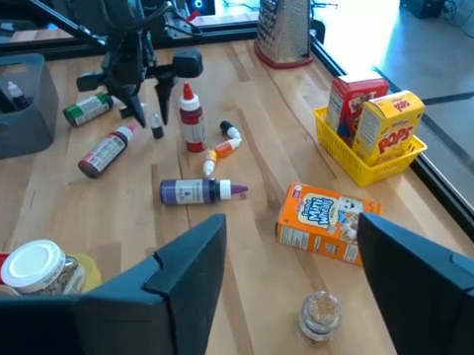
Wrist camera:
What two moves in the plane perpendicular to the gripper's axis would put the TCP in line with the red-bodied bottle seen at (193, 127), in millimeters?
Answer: The in-plane displacement from the gripper axis to the red-bodied bottle seen at (193, 127) amounts to 128 mm left and 51 mm down.
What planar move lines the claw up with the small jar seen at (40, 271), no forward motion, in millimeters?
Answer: Roughly 203 mm left and 116 mm down.
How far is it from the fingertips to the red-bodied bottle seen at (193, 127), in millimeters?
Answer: That's about 418 mm.
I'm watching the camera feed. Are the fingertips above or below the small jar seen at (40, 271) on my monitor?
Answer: In the camera image, the fingertips are above the small jar seen at (40, 271).
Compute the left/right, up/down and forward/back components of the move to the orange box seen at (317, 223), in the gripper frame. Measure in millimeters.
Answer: The fingertips will meet the orange box seen at (317, 223) after a gripper-frame move of 48 mm right, 137 mm down and 250 mm forward.
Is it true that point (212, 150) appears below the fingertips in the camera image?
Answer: No.
